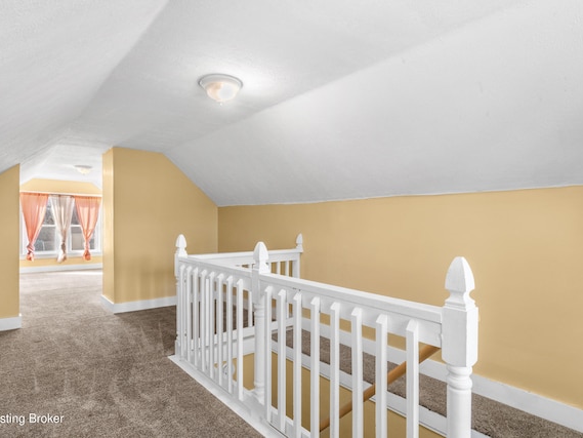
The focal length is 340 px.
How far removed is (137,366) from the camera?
269 centimetres

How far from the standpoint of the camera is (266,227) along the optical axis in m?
4.37

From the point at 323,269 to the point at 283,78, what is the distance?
6.70ft

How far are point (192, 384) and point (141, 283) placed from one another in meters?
2.45

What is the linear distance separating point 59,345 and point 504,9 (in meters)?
4.13

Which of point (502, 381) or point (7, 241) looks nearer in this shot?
point (502, 381)

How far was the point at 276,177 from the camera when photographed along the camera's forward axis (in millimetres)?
3732

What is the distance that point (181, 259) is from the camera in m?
2.81

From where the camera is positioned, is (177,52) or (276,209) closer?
(177,52)

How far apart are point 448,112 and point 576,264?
47.4 inches

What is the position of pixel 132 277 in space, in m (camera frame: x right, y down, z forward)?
(-2.12, 0.78, 4.40)

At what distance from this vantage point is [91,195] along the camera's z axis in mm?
8088

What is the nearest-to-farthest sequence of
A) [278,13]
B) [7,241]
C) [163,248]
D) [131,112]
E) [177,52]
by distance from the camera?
[278,13] → [177,52] → [131,112] → [7,241] → [163,248]

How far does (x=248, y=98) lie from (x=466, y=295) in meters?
2.17

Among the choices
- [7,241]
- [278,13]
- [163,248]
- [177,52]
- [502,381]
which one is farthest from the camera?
[163,248]

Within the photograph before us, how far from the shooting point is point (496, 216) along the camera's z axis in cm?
243

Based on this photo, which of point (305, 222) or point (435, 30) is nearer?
point (435, 30)

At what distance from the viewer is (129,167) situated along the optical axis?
174 inches

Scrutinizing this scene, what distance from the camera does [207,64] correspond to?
213cm

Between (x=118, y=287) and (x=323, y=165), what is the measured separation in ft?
10.1

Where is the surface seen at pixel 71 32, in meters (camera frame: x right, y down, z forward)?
(-0.75, -0.63, 1.11)

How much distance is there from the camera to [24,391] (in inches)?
90.2

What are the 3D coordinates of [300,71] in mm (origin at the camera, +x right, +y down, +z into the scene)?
(57, -968, 2219)
